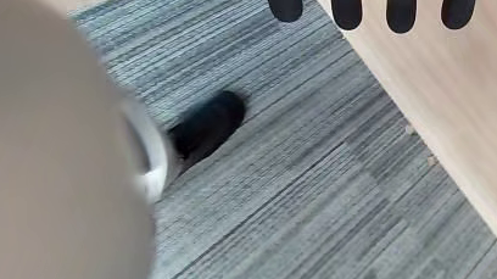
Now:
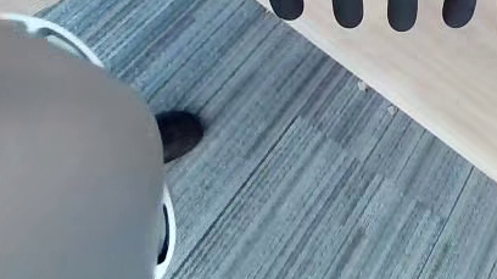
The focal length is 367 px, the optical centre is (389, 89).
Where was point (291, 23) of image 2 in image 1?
[359, 53]
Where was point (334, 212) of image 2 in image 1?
[353, 246]
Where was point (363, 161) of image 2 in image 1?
[393, 202]
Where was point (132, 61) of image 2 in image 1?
[215, 51]
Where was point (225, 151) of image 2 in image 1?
[272, 157]
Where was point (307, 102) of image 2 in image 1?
[356, 131]
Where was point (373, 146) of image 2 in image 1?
[405, 191]
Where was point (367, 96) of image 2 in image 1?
[411, 141]
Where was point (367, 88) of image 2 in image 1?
[413, 132]
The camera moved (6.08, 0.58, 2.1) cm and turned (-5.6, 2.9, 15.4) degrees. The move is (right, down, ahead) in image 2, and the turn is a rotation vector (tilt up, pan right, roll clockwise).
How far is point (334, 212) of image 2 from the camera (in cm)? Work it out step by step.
Match in image 1: (353, 246)
Lens distortion: small
With the camera's turn undone = (353, 246) rotated by (5.6, -2.9, -15.4) degrees = (373, 212)
Disparity in x = 373 − 334 = 39 px
Pixels from centre = 373 − 389 = -16 px
Depth = (focal length × move right − pixels from centre × move ahead) ÷ disparity = (367 × 6.08 − (-16) × 2.1) ÷ 39 = (2231.36 − (-33.6)) ÷ 39 = 2264.96 ÷ 39 = 58.1 cm
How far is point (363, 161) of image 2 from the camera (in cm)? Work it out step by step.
Match in image 1: (393, 202)
Lens distortion: small
With the camera's turn undone = (393, 202) rotated by (5.6, -2.9, -15.4) degrees = (399, 162)
Disparity in x = 399 − 363 = 36 px
Pixels from centre = 399 − 389 = 10 px
Depth = (focal length × move right − pixels from centre × move ahead) ÷ disparity = (367 × 6.08 − 10 × 2.1) ÷ 36 = (2231.36 − 21) ÷ 36 = 2210.36 ÷ 36 = 61.4 cm
